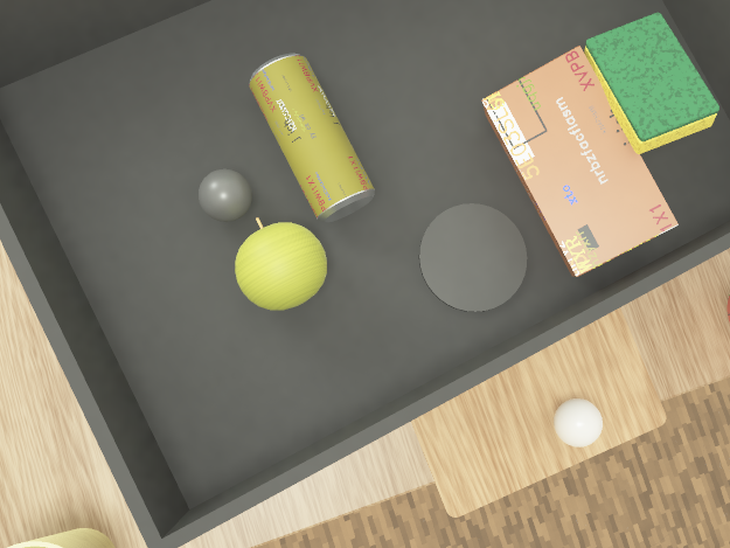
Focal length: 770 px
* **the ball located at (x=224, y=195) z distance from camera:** 0.62 metres
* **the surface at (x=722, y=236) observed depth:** 0.56 metres
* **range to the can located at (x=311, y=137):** 0.62 metres
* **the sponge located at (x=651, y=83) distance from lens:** 0.58 metres
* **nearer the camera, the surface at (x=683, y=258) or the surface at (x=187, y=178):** the surface at (x=683, y=258)
